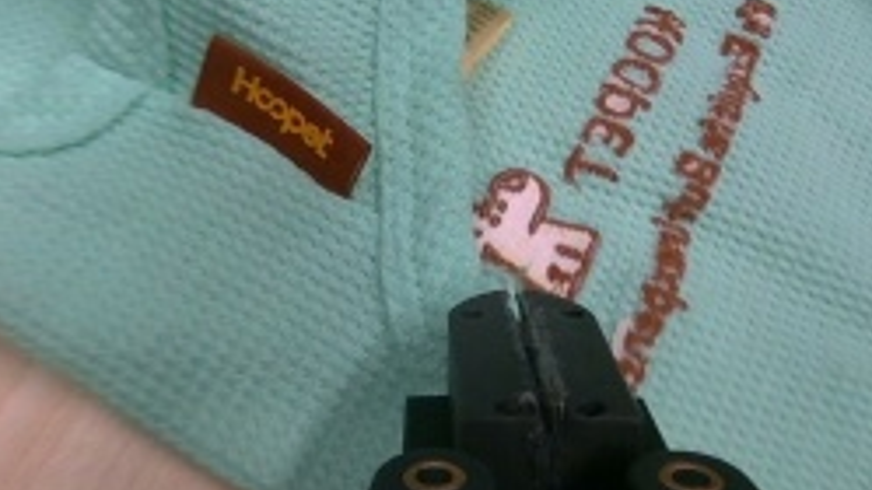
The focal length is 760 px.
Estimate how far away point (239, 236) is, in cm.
9.9
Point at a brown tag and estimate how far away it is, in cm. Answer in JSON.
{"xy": [250, 92], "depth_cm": 10.0}
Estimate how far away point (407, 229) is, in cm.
10.0
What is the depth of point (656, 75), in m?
0.149
